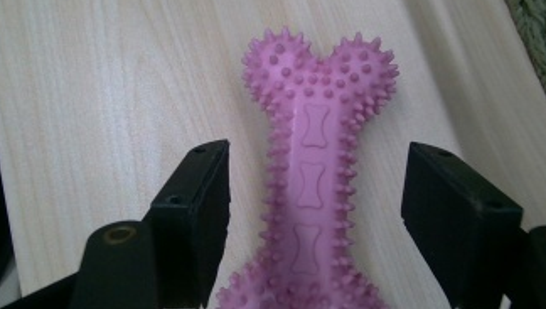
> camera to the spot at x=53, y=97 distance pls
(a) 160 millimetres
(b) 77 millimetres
a
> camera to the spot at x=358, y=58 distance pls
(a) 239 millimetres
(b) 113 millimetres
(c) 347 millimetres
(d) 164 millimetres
b
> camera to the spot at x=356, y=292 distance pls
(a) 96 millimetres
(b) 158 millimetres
a
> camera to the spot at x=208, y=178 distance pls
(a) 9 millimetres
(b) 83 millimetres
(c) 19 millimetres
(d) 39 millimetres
b
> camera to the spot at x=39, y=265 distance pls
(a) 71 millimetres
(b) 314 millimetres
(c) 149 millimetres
c
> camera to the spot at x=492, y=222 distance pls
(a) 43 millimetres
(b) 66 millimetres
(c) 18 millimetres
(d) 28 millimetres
b
